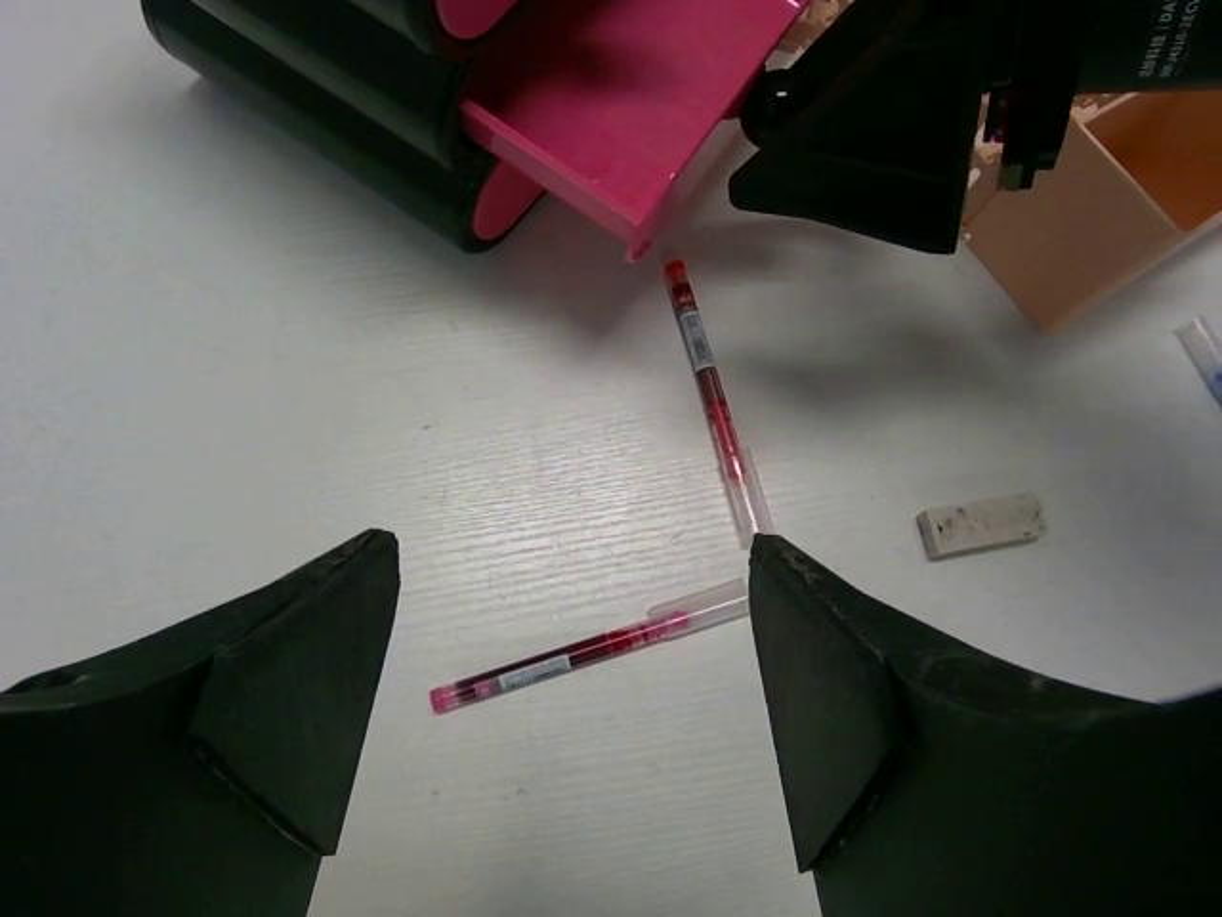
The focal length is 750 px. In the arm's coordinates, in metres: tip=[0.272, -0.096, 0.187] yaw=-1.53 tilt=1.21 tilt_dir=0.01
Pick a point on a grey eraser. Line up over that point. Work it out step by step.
Grey eraser: pixel (957, 530)
Going straight down, the gripper lands at: (552, 638)
Gap right in the picture ≈ 0.179 m
Gap up in the picture ≈ 0.048 m
Picture right, in the arm's axes = (cos(yaw), sin(yaw)) = (cos(-1.53), sin(-1.53)) = (0.041, -0.999)
Picture up, in the arm's axes = (-sin(yaw), cos(yaw)) = (0.999, 0.041)
Move = gap right × picture right + gap up × picture up = 0.179 × (0.041, -0.999) + 0.048 × (0.999, 0.041) = (0.055, -0.177) m
Target = tip + move = (0.272, -0.096) + (0.055, -0.177) = (0.327, -0.273) m
Length of the move = √(0.055² + (-0.177)²) = 0.185 m
Lined up before moving (within 0.02 m)? 0.185 ≥ 0.02, so no
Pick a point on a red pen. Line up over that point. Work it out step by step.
Red pen: pixel (739, 478)
Going straight down, the gripper lands at: (552, 638)
Gap right in the picture ≈ 0.083 m
Gap up in the picture ≈ 0.072 m
Picture right, in the arm's axes = (cos(yaw), sin(yaw)) = (cos(-1.53), sin(-1.53)) = (0.041, -0.999)
Picture up, in the arm's axes = (-sin(yaw), cos(yaw)) = (0.999, 0.041)
Move = gap right × picture right + gap up × picture up = 0.083 × (0.041, -0.999) + 0.072 × (0.999, 0.041) = (0.075, -0.080) m
Target = tip + move = (0.272, -0.096) + (0.075, -0.080) = (0.347, -0.176) m
Length of the move = √(0.075² + (-0.080)²) = 0.110 m
Lined up before moving (within 0.02 m)? 0.110 ≥ 0.02, so no
